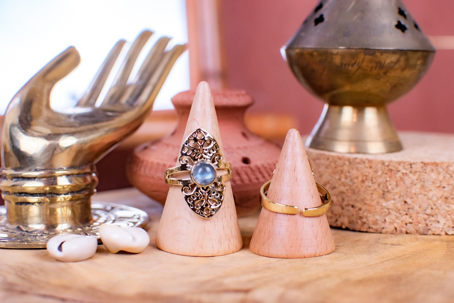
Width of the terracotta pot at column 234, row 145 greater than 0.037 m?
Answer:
yes
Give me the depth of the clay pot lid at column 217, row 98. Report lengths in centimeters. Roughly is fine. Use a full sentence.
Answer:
The distance from the camera to the clay pot lid at column 217, row 98 is 29 cm.
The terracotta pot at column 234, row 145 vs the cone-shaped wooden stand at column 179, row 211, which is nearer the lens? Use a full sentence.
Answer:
The terracotta pot at column 234, row 145 and the cone-shaped wooden stand at column 179, row 211 differ in depth, and the closer of them is the cone-shaped wooden stand.
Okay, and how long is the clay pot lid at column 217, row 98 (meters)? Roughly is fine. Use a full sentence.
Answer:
The real-world length of the clay pot lid at column 217, row 98 comes to approximately 0.03 m.
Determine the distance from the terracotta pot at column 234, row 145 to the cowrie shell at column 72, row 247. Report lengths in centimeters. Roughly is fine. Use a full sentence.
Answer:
From the terracotta pot at column 234, row 145 to the cowrie shell at column 72, row 247 it is 8 cm.
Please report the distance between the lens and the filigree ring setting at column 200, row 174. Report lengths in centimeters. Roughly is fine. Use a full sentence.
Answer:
Measured from the camera, the filigree ring setting at column 200, row 174 is 24 cm away.
